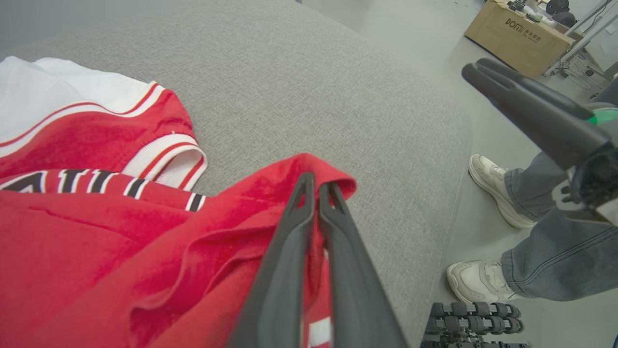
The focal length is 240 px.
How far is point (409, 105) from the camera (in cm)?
32.8
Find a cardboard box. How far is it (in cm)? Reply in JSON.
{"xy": [522, 41], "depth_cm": 144.2}
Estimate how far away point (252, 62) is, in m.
0.28
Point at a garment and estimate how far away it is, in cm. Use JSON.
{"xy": [89, 119], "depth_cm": 15.2}
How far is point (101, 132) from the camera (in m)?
0.15
